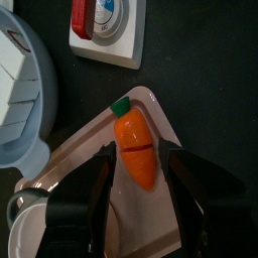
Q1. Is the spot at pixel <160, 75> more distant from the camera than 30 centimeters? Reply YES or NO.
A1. NO.

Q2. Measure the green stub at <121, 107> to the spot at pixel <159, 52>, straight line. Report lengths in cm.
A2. 6.7

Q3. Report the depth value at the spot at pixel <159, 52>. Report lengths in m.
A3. 0.178

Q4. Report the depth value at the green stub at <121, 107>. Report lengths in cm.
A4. 15.9

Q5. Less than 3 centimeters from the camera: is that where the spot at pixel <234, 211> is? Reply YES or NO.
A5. NO.

